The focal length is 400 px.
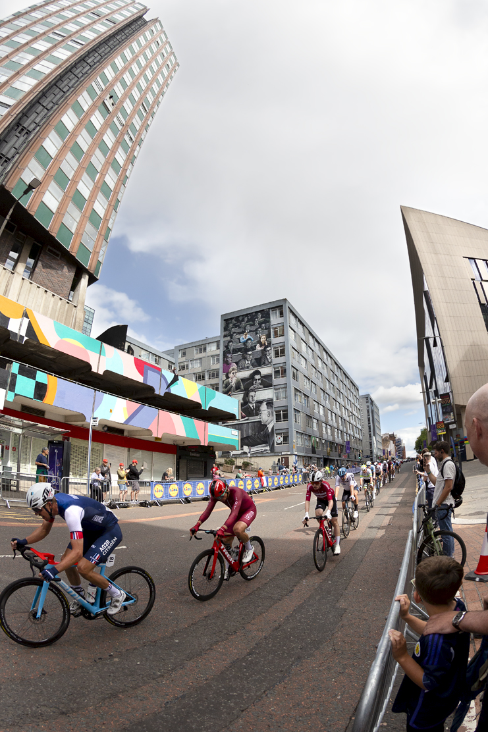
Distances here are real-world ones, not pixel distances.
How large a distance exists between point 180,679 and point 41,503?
2.20m

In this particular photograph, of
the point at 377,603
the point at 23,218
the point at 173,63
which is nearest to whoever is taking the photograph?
the point at 377,603

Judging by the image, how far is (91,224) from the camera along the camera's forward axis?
3481 cm

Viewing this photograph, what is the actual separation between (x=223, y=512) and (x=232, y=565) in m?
11.3

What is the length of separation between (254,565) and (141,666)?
3.45m

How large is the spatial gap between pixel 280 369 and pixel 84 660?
63446 mm

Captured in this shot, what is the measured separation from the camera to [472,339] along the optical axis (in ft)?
195

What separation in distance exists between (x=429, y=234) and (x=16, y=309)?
66886mm

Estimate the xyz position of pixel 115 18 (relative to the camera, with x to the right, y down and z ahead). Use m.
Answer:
(-16.80, -45.52, 51.73)

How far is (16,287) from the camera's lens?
89.4 ft

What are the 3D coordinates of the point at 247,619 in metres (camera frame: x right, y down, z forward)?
(0.04, 3.22, 5.21)

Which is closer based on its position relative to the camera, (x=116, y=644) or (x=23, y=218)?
(x=116, y=644)

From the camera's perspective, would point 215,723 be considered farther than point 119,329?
No

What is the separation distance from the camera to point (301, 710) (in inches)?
128

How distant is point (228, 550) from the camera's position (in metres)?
6.33

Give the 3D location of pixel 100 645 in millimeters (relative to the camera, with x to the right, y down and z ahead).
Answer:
(-1531, 2982, 4399)

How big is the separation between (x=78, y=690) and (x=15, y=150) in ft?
115

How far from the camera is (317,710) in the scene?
3255mm

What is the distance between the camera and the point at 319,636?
4.66 meters

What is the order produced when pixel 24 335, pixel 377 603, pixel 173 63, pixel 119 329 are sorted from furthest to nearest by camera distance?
pixel 173 63, pixel 119 329, pixel 24 335, pixel 377 603

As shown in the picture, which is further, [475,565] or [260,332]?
[260,332]

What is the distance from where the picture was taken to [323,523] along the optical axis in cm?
799

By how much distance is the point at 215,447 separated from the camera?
4733 centimetres
